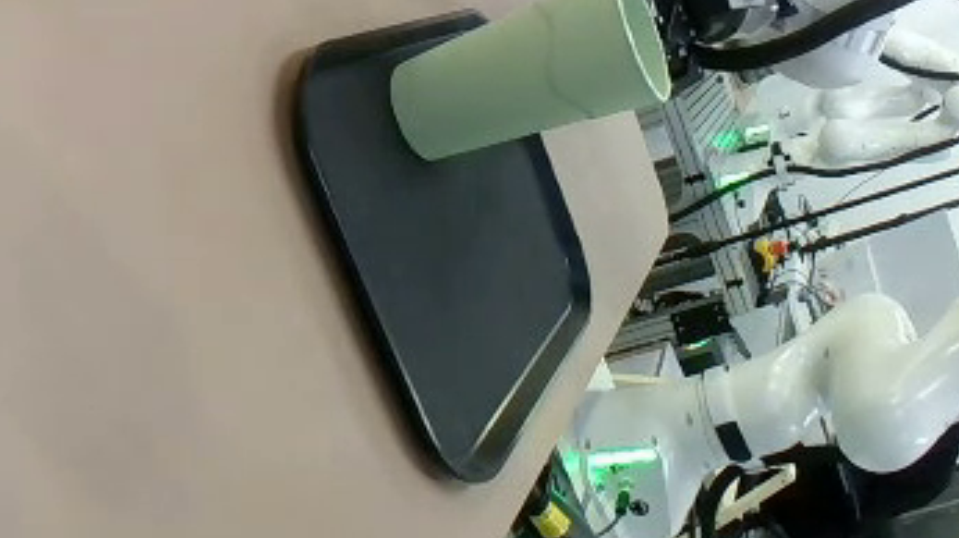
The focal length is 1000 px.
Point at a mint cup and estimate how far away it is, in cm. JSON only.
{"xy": [580, 54], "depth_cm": 54.5}
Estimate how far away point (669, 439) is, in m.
1.049
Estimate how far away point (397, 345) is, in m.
0.510
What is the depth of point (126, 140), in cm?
36.2
